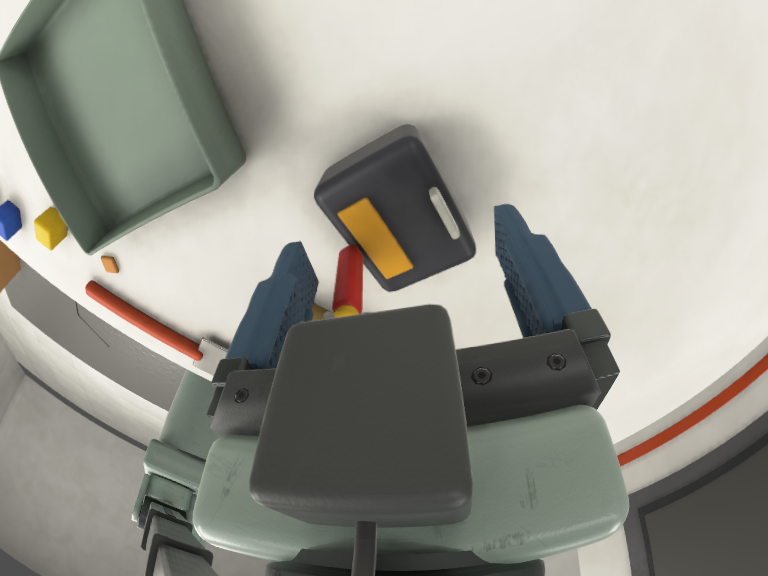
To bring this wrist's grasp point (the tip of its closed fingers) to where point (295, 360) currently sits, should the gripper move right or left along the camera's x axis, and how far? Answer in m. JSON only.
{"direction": "left", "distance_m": 0.023}

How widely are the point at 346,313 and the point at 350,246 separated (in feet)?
0.20

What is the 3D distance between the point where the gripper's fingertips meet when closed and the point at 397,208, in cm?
2.8

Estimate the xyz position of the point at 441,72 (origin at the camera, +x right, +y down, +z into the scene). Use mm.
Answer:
(34, -128, 158)

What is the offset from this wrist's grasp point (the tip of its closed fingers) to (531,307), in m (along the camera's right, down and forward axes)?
(0.044, 0.028, -0.052)

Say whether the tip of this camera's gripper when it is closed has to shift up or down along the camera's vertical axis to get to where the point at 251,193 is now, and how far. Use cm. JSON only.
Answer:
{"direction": "up", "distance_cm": 4.9}

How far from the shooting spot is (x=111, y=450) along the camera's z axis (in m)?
3.49

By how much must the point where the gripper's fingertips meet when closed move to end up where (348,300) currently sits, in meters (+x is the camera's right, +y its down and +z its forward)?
(-0.025, 0.027, -0.008)

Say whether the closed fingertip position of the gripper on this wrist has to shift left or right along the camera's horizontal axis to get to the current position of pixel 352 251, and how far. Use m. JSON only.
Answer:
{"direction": "left", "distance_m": 0.026}

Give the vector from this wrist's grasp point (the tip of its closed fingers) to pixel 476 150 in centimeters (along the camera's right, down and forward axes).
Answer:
(5.3, -6.9, 3.4)

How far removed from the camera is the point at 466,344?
0.32 metres

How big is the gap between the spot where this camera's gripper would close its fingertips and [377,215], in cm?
2.8

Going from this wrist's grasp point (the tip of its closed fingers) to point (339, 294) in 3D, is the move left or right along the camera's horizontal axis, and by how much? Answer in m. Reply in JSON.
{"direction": "left", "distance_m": 0.030}

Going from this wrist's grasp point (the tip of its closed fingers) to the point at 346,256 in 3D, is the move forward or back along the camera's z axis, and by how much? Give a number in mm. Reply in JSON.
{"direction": "forward", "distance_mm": 22}

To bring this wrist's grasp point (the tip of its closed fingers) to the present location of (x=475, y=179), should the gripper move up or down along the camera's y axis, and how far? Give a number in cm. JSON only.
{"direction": "up", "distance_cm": 5.3}

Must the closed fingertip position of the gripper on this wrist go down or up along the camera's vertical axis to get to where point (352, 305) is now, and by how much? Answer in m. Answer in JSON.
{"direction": "down", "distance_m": 0.029}

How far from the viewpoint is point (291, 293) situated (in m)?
0.14

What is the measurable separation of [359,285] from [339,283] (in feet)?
0.03

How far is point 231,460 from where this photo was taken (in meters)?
0.06

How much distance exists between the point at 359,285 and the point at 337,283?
0.01 m
